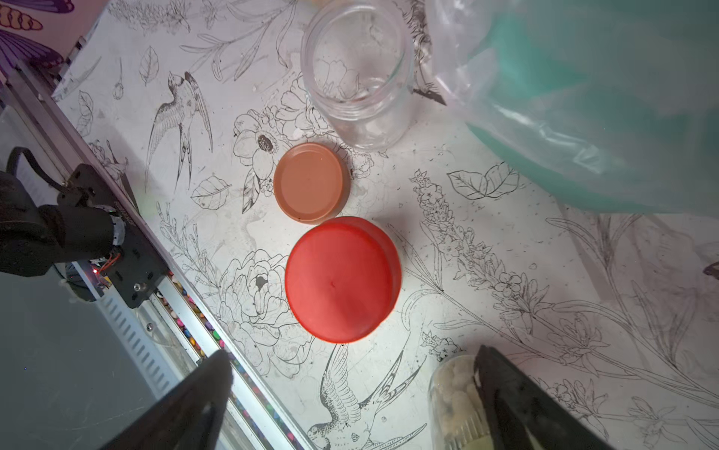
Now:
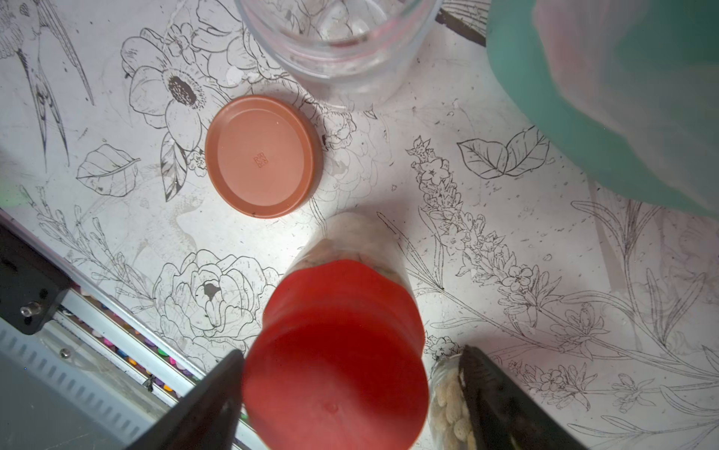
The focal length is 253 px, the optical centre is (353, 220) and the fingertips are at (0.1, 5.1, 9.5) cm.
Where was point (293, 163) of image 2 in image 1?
[329, 185]
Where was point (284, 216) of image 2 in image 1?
[319, 222]
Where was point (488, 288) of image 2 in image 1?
[483, 292]
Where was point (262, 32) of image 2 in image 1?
[317, 100]
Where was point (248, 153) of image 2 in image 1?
[300, 178]
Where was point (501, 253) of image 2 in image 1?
[491, 260]
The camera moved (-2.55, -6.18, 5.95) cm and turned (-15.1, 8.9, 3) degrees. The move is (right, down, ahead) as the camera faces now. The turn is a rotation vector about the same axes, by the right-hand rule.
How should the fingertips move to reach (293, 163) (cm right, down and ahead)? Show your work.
In image 1: (329, 185)
Lens distortion: small
With the camera's turn undone = (329, 185) rotated by (15.1, -8.9, -3) degrees = (281, 113)
Disparity in y = 113 - 163 = -50 px
Pixels from centre = 113 - 220 = -107 px
Depth = (focal length * move down - pixels from centre * move ahead) / disparity = (253 * (-6.18) - (-107) * 5.95) / (-50) = (-1563.54 - (-636.65)) / (-50) = -926.89 / (-50) = 18.5 cm
Right of the camera ≈ -4.4 cm
Down from the camera ≈ -3.9 cm
Offset = (right, down, depth) - fingertips = (-4.4, -3.9, 18.5) - (0.1, 5.1, 9.5) = (-4.5, -9.0, 9.0) cm
Between the fingers? no
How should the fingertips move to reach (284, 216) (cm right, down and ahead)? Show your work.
In image 1: (319, 222)
Lens distortion: small
With the camera's turn undone = (319, 222) rotated by (15.1, -8.9, -3) degrees = (274, 156)
Disparity in y = 156 - 216 = -60 px
Pixels from centre = 156 - 220 = -64 px
Depth = (focal length * move down - pixels from centre * move ahead) / disparity = (253 * (-6.18) - (-64) * 5.95) / (-60) = (-1563.54 - (-380.8)) / (-60) = -1182.74 / (-60) = 19.7 cm
Right of the camera = (x - centre x) * depth / focal length = (284 - 353) * 19.7 / 253 = -5.4 cm
Down from the camera = (y - centre y) * depth / focal length = (216 - 220) * 19.7 / 253 = -0.3 cm
Offset = (right, down, depth) - fingertips = (-5.4, -0.3, 19.7) - (0.1, 5.1, 9.5) = (-5.5, -5.4, 10.2) cm
Between the fingers? no
